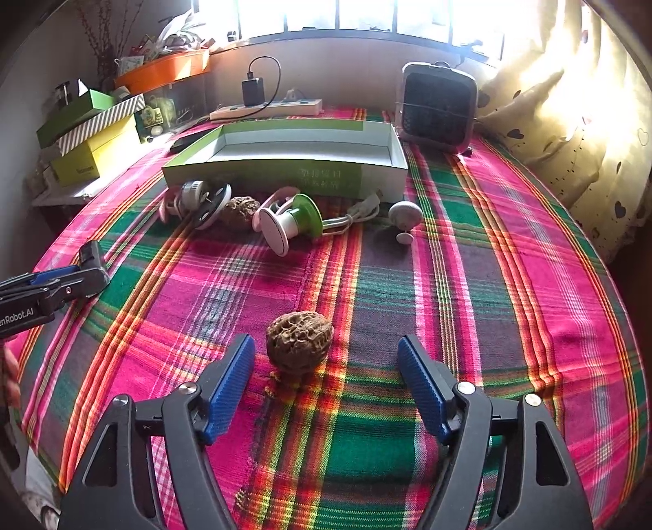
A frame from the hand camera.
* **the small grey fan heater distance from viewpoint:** 26.1 cm
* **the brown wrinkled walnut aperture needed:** 2.9 cm
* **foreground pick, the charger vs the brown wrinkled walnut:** the brown wrinkled walnut
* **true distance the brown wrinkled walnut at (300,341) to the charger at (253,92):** 55.5 cm
